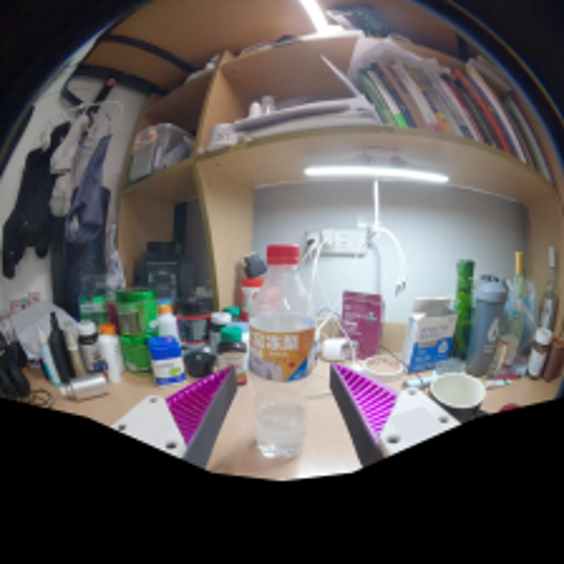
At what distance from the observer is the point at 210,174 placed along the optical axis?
1.519 feet

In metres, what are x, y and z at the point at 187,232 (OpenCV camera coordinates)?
(-0.392, -0.196, 0.827)

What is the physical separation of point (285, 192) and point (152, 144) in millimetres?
477

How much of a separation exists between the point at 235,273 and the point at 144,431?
562mm

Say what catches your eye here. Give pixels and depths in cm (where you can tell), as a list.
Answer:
- clear glass (280, 429)
- desk (235, 444): 22.3 cm
- small bowl (456, 389)
- capped water bottle (283, 323)

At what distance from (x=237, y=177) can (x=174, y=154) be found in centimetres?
20.7

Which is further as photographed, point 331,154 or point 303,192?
point 303,192

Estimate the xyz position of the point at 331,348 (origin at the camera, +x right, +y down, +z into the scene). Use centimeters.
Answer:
(11.3, 16.1, 49.8)

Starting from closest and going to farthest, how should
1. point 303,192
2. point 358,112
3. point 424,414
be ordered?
point 424,414, point 358,112, point 303,192

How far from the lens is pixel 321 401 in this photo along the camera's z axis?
336mm

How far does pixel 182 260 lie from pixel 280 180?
37.2cm

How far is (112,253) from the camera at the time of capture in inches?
20.22

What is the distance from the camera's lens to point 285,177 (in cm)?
55.2

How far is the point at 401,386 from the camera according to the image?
1.133 ft

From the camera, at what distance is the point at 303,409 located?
0.198m

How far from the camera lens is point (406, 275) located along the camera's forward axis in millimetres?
625

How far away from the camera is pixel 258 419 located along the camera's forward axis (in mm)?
199

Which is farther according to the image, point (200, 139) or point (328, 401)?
point (200, 139)
